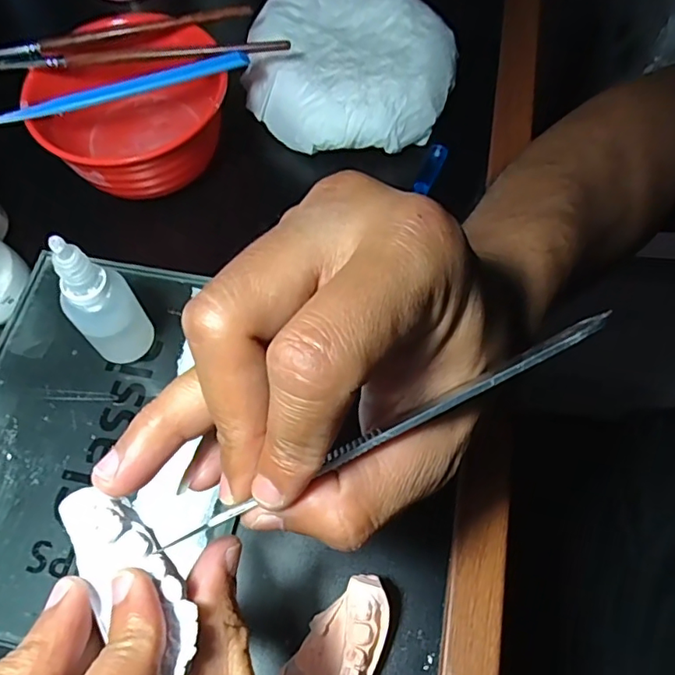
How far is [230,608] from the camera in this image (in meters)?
0.147

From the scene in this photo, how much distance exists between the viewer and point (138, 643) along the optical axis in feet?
0.395

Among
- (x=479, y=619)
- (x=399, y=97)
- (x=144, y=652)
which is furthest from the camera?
(x=399, y=97)

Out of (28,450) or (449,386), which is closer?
(449,386)

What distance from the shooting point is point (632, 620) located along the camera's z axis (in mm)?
390

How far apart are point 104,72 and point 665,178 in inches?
11.94

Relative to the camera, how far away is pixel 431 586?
231mm

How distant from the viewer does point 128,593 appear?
0.131 metres

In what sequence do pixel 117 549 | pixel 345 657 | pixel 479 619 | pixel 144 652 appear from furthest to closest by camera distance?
pixel 479 619
pixel 345 657
pixel 117 549
pixel 144 652

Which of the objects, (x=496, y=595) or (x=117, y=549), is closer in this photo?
(x=117, y=549)

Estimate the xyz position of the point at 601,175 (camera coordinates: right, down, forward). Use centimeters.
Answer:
(11.7, -6.9, 26.2)

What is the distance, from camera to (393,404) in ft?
0.511

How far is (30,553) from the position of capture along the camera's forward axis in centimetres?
23.8

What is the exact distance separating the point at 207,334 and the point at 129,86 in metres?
0.241

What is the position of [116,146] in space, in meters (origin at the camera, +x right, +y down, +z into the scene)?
(-0.133, -0.110, 0.349)

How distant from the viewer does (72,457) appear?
10.19 inches

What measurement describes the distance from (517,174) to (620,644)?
1.146 ft

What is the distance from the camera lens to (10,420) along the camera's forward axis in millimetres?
267

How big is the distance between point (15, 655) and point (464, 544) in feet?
0.598

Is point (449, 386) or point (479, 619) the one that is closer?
point (449, 386)

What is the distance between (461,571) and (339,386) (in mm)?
157

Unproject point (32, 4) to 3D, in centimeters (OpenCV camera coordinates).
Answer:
(-27.9, -29.6, 55.0)

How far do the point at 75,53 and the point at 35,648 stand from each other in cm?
32.0
